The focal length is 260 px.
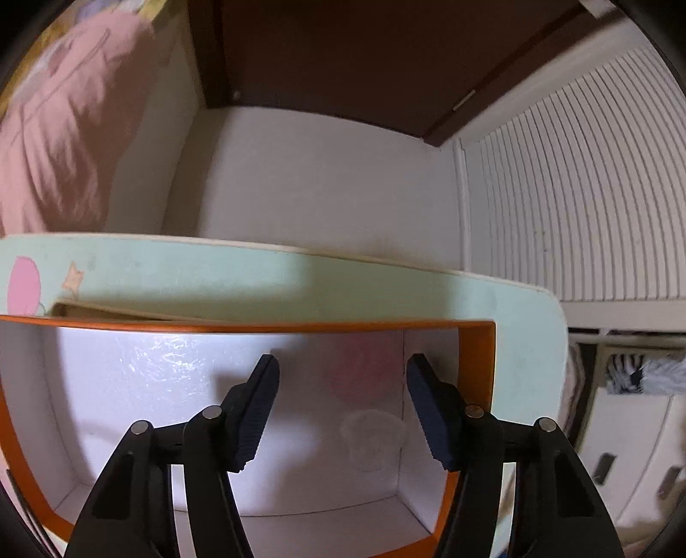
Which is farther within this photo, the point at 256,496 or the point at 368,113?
the point at 368,113

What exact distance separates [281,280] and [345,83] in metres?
0.713

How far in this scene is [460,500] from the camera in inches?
1.61

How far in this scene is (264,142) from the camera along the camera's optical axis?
0.660 metres

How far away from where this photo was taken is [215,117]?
622 mm

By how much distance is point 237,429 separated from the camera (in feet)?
0.215

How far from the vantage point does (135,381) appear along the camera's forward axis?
0.343 feet

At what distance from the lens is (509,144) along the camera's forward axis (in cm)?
50.5

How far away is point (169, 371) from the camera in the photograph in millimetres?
112

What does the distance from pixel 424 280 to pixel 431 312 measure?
0.020 meters

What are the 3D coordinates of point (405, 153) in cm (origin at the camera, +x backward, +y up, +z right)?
(-76.6, 45.1, 20.7)

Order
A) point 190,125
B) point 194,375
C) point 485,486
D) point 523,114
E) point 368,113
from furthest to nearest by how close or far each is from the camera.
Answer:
point 368,113 > point 190,125 > point 523,114 > point 194,375 > point 485,486

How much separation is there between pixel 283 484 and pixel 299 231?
2.023ft

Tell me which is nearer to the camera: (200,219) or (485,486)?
(485,486)

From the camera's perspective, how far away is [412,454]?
0.462 ft

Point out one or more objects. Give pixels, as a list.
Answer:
- louvred white door (579, 193)
- pink bed (56, 129)

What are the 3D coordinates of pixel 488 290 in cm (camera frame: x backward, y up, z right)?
(-16.2, 0.0, 10.1)

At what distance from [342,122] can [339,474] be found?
2.888ft
